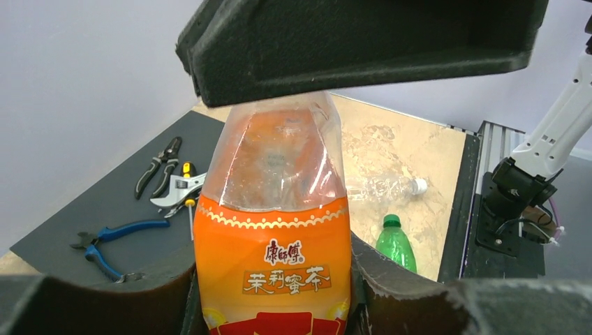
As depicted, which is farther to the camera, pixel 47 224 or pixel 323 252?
pixel 47 224

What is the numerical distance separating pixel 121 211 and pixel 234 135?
1.823ft

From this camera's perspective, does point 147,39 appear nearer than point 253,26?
No

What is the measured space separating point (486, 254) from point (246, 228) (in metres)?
0.591

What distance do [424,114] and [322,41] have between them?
86.4 centimetres

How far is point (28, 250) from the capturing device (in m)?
0.488

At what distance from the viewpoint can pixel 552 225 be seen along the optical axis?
565mm

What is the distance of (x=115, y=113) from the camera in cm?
62.2

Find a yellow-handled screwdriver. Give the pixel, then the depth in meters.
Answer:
[188, 169], 0.583 meters

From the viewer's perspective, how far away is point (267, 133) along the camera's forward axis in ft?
0.285

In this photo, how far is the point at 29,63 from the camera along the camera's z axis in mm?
475

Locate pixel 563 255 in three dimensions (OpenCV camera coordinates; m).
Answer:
(0.472, 0.156, 0.533)

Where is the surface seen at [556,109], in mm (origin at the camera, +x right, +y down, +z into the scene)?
(366, -84, 424)

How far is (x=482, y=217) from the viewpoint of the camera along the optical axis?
1.914ft

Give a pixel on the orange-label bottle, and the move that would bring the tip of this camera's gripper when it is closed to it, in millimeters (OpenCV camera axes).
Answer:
(272, 230), offset (0, -8, -69)

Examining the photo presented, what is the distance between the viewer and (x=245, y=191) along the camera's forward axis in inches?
3.23

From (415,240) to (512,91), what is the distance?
1.528ft

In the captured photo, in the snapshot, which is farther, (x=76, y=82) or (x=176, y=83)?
(x=176, y=83)

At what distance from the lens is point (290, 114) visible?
0.293 feet
